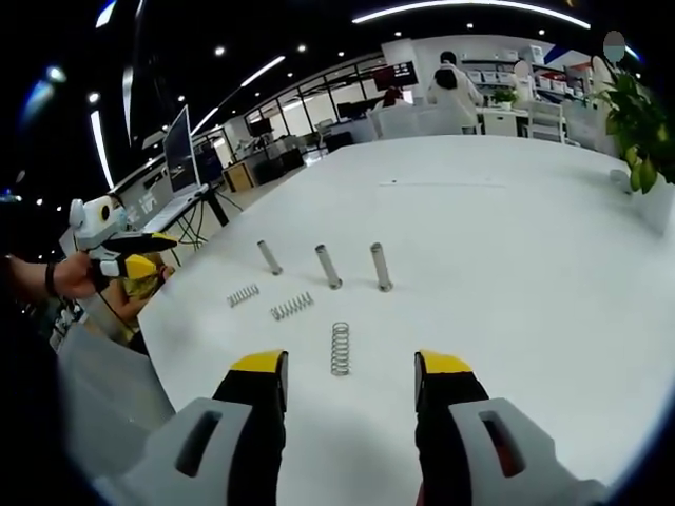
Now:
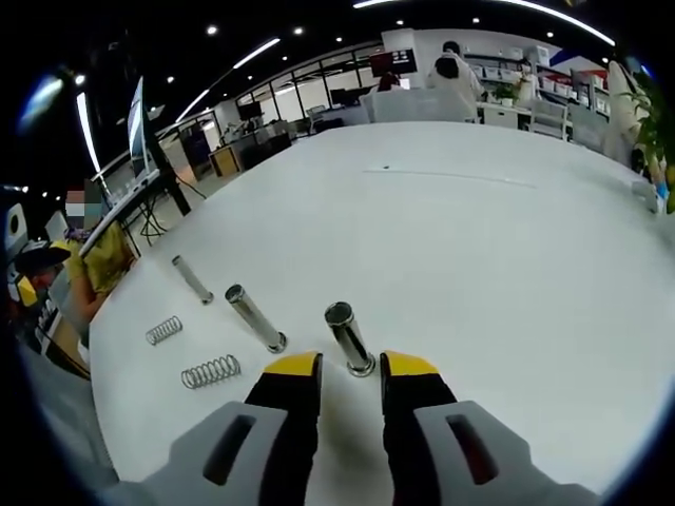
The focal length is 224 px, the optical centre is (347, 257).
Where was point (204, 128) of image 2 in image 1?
[214, 144]
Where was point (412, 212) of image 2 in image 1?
[413, 211]
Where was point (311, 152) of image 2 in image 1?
[331, 169]
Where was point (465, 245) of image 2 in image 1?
[446, 227]
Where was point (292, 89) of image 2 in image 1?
[299, 104]
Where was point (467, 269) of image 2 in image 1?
[446, 240]
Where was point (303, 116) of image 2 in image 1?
[311, 130]
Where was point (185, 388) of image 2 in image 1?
[267, 325]
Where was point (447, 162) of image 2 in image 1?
[440, 174]
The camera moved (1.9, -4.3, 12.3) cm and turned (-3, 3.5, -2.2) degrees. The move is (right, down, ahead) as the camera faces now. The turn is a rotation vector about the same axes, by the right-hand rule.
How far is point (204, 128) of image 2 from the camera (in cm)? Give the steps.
Match in image 1: (214, 144)
Lens distortion: too large to triangulate
Depth ≈ 436.9 cm
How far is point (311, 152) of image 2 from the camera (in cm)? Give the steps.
Match in image 1: (331, 169)
Lens distortion: too large to triangulate
Depth ≈ 60.4 cm
